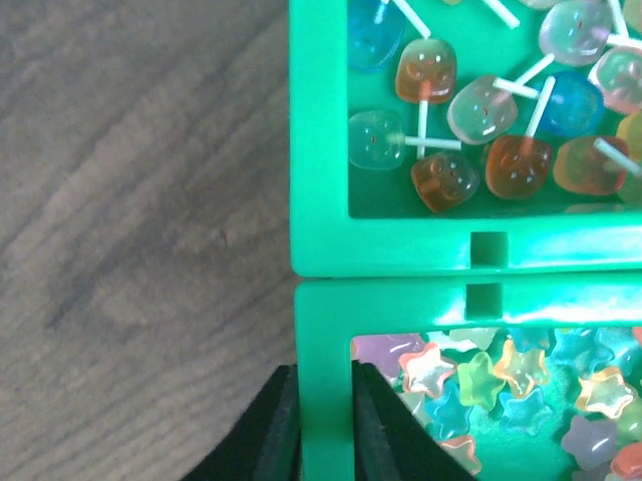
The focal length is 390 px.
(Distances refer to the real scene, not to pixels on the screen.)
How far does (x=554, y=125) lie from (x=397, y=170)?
57 millimetres

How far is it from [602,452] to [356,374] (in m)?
0.134

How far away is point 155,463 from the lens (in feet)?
0.515

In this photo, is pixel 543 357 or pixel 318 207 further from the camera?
pixel 543 357

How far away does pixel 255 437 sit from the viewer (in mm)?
61

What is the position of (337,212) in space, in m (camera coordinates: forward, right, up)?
(0.078, 0.002, 0.006)

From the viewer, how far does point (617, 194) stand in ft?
0.454

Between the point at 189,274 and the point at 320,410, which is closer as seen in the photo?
the point at 320,410

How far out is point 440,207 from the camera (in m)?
0.140

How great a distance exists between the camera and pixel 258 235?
0.150 metres

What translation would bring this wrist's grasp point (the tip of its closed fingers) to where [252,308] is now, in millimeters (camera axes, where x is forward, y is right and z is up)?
(57, -29, 10)

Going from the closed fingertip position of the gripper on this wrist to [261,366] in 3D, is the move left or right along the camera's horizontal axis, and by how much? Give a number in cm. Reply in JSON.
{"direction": "left", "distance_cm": 2.6}

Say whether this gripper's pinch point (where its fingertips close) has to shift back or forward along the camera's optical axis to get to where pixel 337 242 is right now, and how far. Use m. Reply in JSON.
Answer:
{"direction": "back", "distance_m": 0.017}

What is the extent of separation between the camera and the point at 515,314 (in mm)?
84

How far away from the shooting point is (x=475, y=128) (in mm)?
138

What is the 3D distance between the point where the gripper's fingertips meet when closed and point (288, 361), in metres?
0.061

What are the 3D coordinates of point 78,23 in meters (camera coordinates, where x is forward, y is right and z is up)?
(0.144, -0.091, 0.082)

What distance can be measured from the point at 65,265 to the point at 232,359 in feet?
0.242

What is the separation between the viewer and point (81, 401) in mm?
154

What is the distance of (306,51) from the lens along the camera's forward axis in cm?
8.0

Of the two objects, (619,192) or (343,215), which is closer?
(343,215)

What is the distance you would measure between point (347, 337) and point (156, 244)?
0.099 metres

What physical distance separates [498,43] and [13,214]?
0.629 ft

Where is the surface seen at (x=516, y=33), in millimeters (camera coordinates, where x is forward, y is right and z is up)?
(140, 69, 76)
